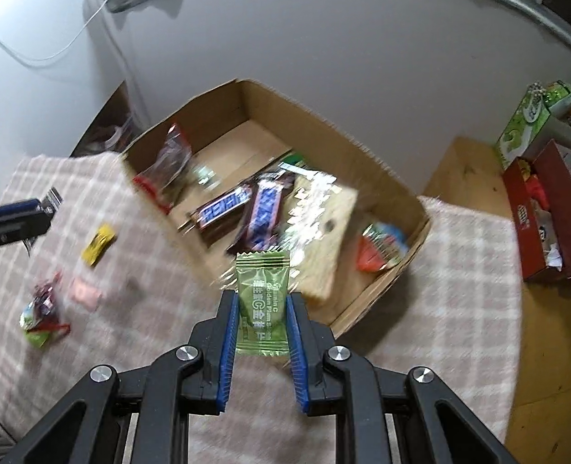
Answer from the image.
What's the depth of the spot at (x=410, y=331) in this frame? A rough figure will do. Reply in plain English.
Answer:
Maybe 22 cm.
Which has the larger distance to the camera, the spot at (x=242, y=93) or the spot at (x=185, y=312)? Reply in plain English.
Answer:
The spot at (x=242, y=93) is further.
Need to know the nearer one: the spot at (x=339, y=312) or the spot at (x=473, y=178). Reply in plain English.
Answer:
The closer one is the spot at (x=339, y=312).
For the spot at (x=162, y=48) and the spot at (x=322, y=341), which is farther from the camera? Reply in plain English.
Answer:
The spot at (x=162, y=48) lies farther out.
